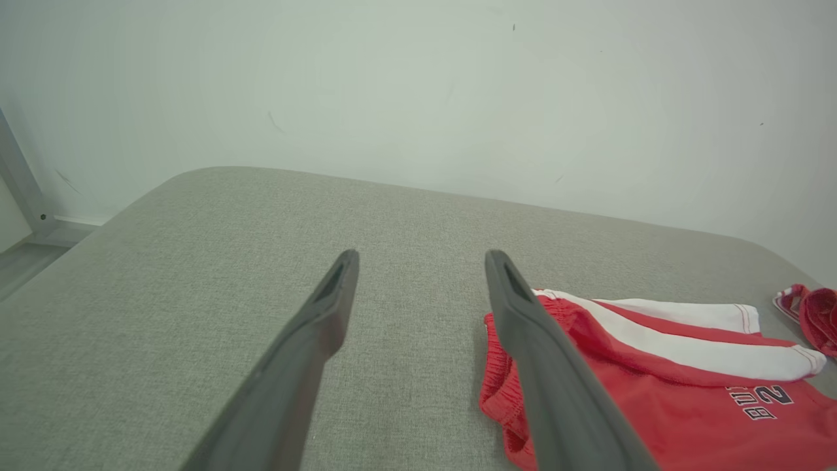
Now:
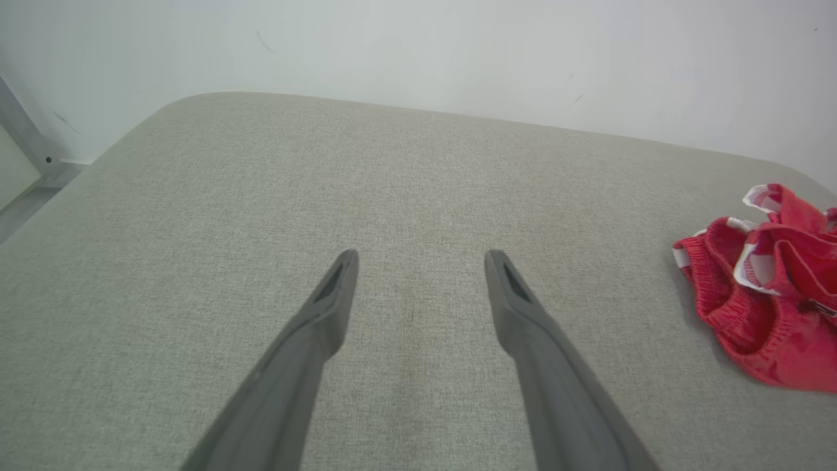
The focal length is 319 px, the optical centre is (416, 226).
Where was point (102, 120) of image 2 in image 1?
[105, 182]
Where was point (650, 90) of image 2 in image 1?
[621, 173]
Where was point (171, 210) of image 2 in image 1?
[177, 281]
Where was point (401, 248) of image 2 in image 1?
[400, 325]
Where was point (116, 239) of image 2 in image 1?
[119, 309]
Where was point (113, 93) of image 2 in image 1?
[121, 158]
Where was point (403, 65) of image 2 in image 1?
[399, 147]
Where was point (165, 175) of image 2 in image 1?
[173, 246]
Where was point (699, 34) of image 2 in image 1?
[659, 127]
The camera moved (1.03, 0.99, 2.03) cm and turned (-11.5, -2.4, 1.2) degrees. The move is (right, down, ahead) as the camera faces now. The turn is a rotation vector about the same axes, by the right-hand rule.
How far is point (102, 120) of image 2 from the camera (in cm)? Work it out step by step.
Match in image 1: (105, 182)
Lens distortion: too large to triangulate
Depth by eye: about 61.0 cm
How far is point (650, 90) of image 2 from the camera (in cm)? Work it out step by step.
Match in image 1: (621, 173)
Lens distortion: small
Without the rotation = (621, 173) rotated by (11.5, 2.4, -1.2) degrees = (651, 96)
Parallax in y = 96 - 90 = 6 px, too small to triangulate
Depth by eye: about 57.2 cm
